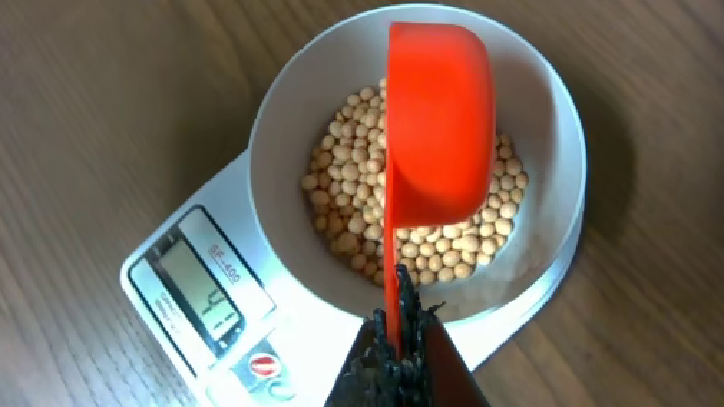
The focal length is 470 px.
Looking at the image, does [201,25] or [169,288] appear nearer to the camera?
[169,288]

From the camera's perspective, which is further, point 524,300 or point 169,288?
point 169,288

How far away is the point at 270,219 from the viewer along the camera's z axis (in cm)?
17.3

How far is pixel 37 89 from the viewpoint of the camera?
0.293 metres

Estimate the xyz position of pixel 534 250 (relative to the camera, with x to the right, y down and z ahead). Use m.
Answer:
(0.064, 0.017, 0.170)

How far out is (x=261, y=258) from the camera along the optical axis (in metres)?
0.229

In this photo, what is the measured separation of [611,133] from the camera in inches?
9.25

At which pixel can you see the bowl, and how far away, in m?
(283, 106), 0.181 m

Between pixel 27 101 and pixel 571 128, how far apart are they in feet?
1.019

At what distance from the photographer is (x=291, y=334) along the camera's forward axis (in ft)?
0.729

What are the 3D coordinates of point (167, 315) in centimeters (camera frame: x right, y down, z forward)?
(-9.7, 5.6, 23.8)

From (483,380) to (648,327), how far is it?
0.274ft

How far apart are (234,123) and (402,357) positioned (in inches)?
8.48

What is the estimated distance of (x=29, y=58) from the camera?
298mm

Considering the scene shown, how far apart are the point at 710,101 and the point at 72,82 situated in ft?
1.196

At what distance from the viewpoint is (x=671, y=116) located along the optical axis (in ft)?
0.760

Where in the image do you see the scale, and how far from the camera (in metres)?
(199, 287), 0.236 metres

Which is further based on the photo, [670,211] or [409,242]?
[670,211]

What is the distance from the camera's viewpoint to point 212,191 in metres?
0.240
